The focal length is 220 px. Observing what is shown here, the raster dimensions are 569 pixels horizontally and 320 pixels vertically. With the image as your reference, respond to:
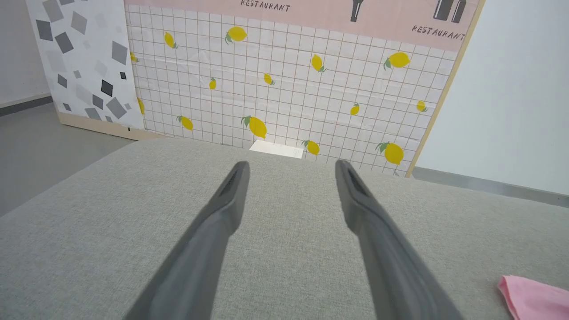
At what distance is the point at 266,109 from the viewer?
0.867m

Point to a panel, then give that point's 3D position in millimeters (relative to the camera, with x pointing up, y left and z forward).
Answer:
[288,88], at (237, -22, 815)

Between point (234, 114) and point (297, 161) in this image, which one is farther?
point (234, 114)

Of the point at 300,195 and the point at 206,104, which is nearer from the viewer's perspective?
the point at 300,195

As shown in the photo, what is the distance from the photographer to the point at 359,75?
0.752 meters

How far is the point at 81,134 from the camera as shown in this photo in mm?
1050

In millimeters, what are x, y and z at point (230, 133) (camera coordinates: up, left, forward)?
(81, 222, 942)

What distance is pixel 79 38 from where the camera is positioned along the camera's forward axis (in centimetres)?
85.5

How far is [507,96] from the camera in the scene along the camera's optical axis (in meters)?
0.841

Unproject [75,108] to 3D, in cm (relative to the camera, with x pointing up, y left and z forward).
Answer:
(21.2, 99.4, 102.0)

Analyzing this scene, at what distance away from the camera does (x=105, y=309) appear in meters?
0.172

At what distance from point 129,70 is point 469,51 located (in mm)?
1336

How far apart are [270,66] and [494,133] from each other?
39.05 inches

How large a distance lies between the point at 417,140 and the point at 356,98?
27.8 cm

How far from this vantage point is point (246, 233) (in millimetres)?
250

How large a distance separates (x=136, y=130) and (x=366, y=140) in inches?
40.35

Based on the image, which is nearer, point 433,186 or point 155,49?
point 433,186

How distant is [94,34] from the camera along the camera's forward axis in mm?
838
